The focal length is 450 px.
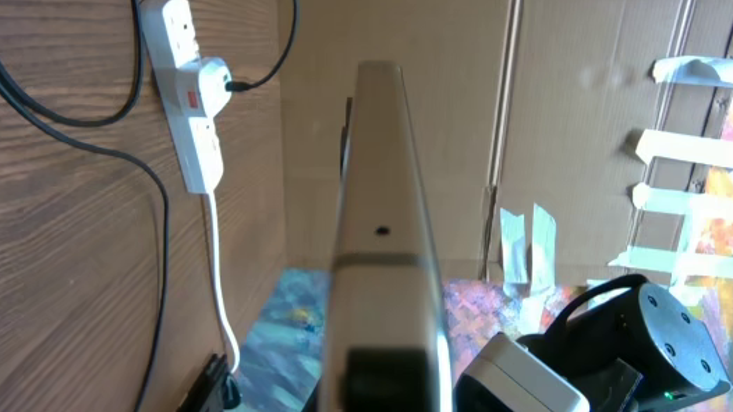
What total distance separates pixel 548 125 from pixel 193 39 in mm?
674

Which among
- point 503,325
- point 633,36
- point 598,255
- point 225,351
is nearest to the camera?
point 225,351

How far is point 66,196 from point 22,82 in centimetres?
8.3

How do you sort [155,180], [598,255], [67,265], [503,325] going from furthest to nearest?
1. [503,325]
2. [598,255]
3. [155,180]
4. [67,265]

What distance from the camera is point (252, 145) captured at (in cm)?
74.9

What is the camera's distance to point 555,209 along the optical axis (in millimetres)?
935

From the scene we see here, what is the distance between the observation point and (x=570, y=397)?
0.515ft

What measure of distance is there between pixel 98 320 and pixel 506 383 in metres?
0.35

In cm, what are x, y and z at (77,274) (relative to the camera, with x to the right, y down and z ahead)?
(-22.1, 5.3, 35.0)

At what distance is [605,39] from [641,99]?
0.14 meters

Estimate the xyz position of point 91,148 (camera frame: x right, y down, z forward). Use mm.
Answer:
(-214, -45, 358)

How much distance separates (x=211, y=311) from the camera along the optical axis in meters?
0.61

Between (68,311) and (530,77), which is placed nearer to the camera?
(68,311)

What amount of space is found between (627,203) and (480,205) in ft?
1.00

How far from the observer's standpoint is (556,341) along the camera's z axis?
251 mm

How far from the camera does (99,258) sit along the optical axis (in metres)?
0.38

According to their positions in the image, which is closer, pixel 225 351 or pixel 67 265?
pixel 67 265

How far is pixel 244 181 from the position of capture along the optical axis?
718 mm

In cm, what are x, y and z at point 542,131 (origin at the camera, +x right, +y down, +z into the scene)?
(34.8, -14.7, 88.3)

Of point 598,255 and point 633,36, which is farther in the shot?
point 598,255

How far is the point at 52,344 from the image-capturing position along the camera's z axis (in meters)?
0.33

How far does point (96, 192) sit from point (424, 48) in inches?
25.44

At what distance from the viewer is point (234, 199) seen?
0.67 meters
